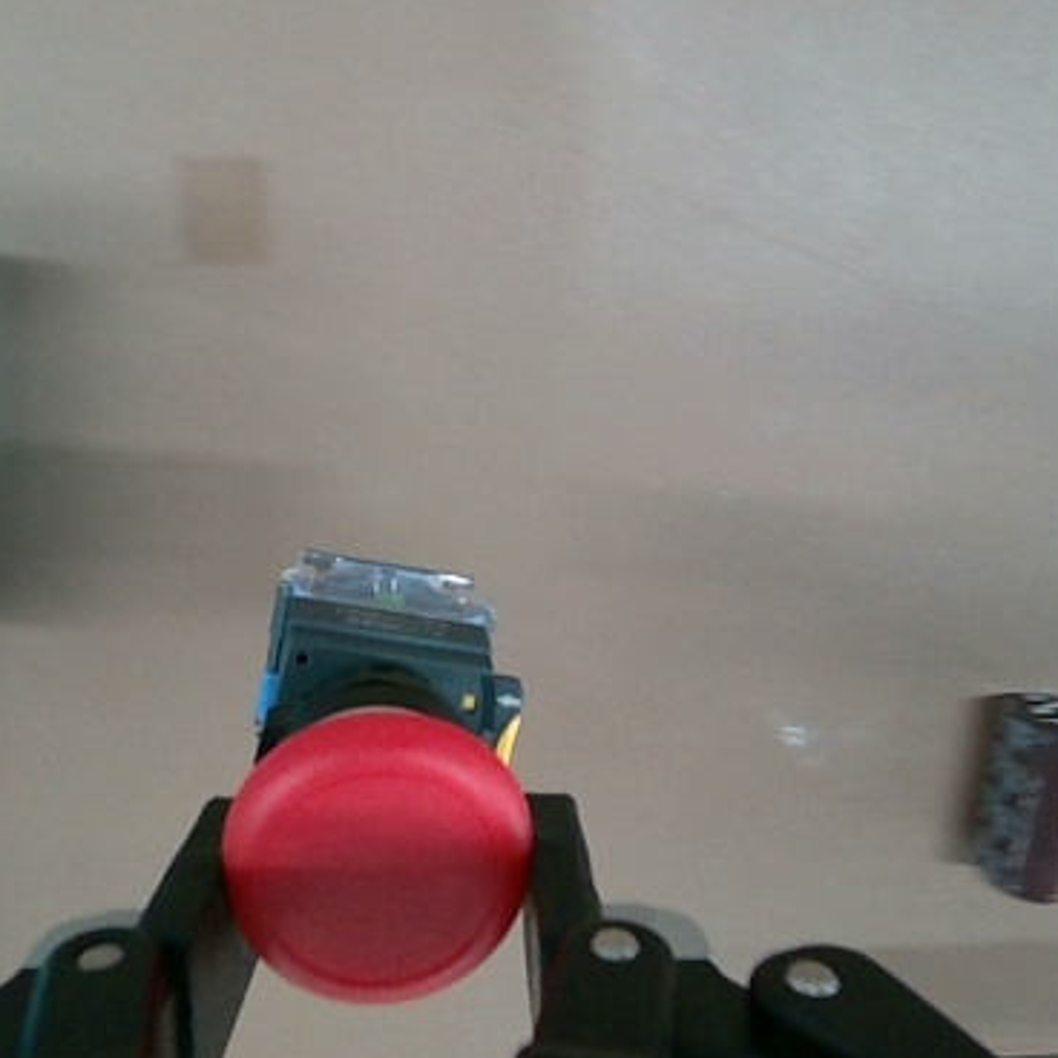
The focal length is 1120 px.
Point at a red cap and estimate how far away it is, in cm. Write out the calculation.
Pixel: (378, 840)
Endpoints: (222, 855), (530, 855)
Span in the image = 530 − 222 = 308 px
True span ≈ 3.7 cm
Distance from the camera = focal length × true span / span in the image = 1120 × 3.7 / 308 = 13.5 cm
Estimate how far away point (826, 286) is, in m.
0.330
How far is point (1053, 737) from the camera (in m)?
0.346
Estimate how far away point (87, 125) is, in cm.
30.4
